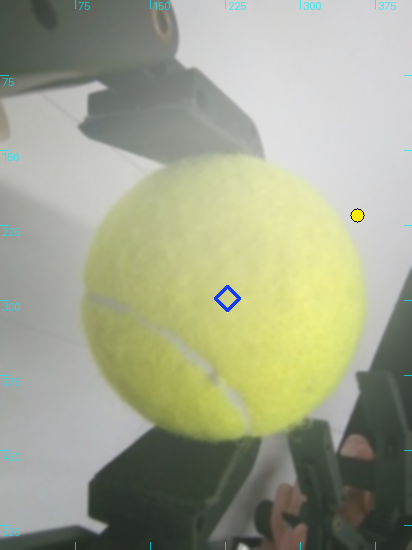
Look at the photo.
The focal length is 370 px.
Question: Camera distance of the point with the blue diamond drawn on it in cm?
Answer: approximately 5.8 cm

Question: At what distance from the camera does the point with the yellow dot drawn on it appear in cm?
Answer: approximately 32.1 cm

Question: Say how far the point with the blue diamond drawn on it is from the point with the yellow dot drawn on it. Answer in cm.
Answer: approximately 29.8 cm

